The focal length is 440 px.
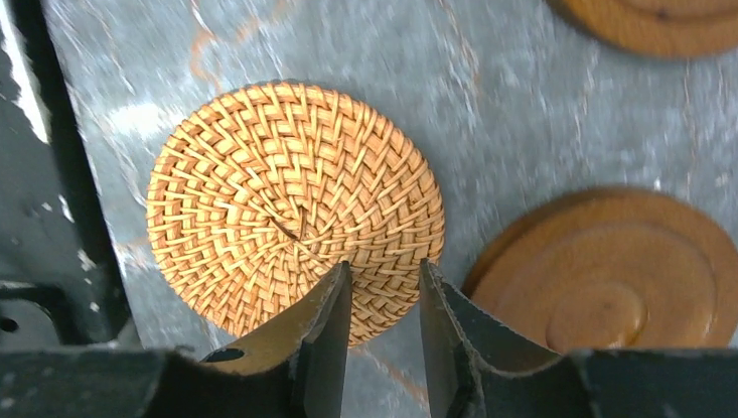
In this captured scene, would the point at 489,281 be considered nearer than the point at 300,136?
No

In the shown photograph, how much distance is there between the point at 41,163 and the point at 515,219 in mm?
154

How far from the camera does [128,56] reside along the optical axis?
0.129 metres

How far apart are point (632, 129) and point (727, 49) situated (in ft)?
0.101

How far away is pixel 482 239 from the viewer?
0.150 m

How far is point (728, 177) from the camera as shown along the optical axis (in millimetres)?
142

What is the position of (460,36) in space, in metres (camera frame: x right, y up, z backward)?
(0.027, 0.050, -0.127)

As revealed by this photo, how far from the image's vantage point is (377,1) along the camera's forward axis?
12.4cm

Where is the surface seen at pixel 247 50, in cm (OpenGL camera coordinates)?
(-3.5, 4.6, -12.8)

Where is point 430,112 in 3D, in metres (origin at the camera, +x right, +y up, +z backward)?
(0.019, 0.030, -0.135)

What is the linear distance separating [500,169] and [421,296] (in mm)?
49

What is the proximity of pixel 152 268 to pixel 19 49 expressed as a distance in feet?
0.244

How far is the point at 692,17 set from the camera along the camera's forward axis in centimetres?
11.5

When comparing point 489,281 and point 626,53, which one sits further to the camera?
point 489,281

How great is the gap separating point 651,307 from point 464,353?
0.127 meters

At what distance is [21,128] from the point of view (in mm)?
136

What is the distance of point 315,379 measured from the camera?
0.076m

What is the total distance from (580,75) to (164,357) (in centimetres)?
13.6

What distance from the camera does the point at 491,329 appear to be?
86 millimetres

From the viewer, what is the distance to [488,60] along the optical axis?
0.129 meters

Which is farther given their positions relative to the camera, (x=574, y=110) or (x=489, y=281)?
(x=489, y=281)
